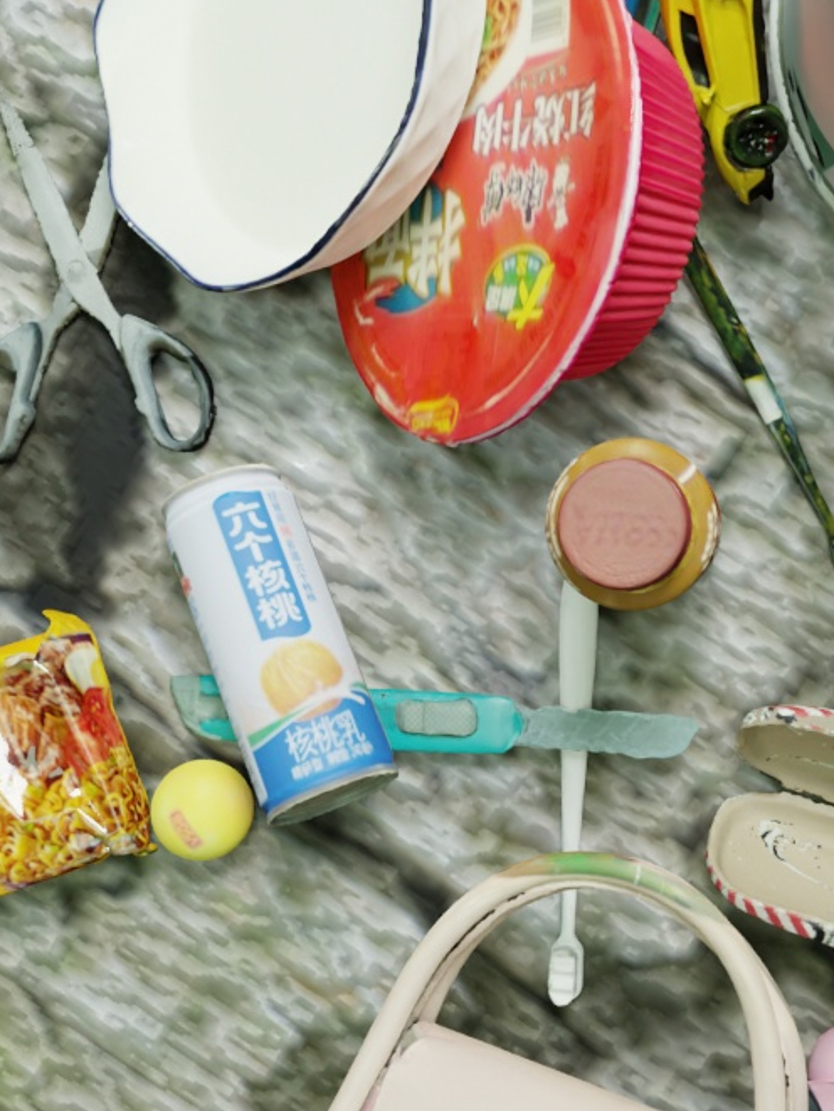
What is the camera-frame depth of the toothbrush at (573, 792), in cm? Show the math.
Edge pixels: (578, 590), (567, 1004)
Real size across the line of sight ≈ 16.8 cm
Size in the image = √((578 − 567)² + (1004 − 590)²) = 414 px
Focal length ≈ 1540 px
Depth = focal length × real size / size in the image = 1540 × 16.8 / 414 = 62.5 cm
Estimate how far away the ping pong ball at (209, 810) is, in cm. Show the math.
Edge pixels: (150, 808), (255, 808)
Real size across the line of sight ≈ 4.2 cm
Size in the image = 255 − 150 = 105 px
Depth = focal length × real size / size in the image = 1540 × 4.2 / 105 = 61.6 cm
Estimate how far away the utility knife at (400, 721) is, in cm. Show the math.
Edge pixels: (177, 704), (690, 741)
Real size across the line of sight ≈ 20.8 cm
Size in the image = √((690 − 177)² + (741 − 704)²) = 514 px
Depth = focal length × real size / size in the image = 1540 × 20.8 / 514 = 62.3 cm
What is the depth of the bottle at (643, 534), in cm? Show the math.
Edge pixels: (546, 521), (720, 521)
Real size across the line of sight ≈ 6.1 cm
Size in the image = 720 − 546 = 174 px
Depth = focal length × real size / size in the image = 1540 × 6.1 / 174 = 54.0 cm
